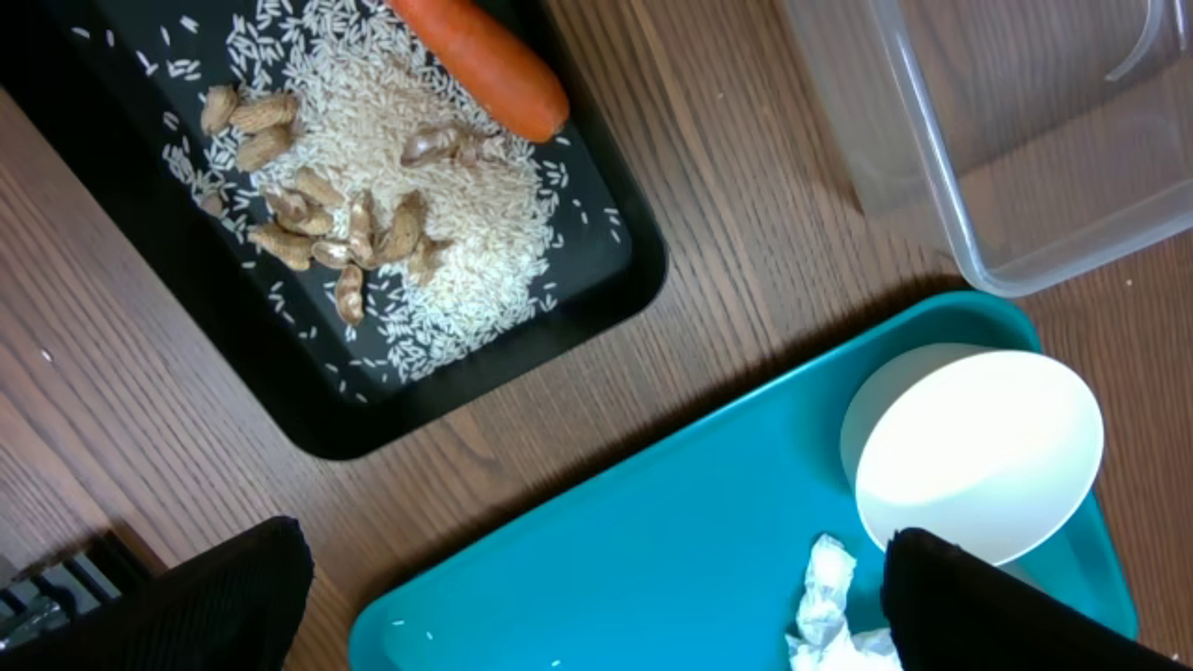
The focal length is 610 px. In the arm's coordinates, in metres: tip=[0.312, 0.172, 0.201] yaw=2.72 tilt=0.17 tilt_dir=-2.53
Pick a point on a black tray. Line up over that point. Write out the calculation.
Black tray: at (84, 92)
Spot straight below the gripper: (561, 275)
Error right in the picture ~ -0.193 m
Error up in the picture ~ 0.079 m
Picture right, in the arm's axes = (cos(yaw), sin(yaw)) = (cos(2.72), sin(2.72)) = (-0.912, 0.409)
Picture up, in the arm's axes = (-sin(yaw), cos(yaw)) = (-0.409, -0.912)
Move = error right * picture right + error up * picture up = -0.193 * (-0.912, 0.409) + 0.079 * (-0.409, -0.912) = (0.144, -0.151) m
New position = tip + move = (0.312, 0.172) + (0.144, -0.151) = (0.456, 0.021) m
Distance to move = sqrt(0.144**2 + (-0.151)**2) = 0.209 m
Lined up before the move (within 0.02 m)? 0.209 >= 0.02, so no
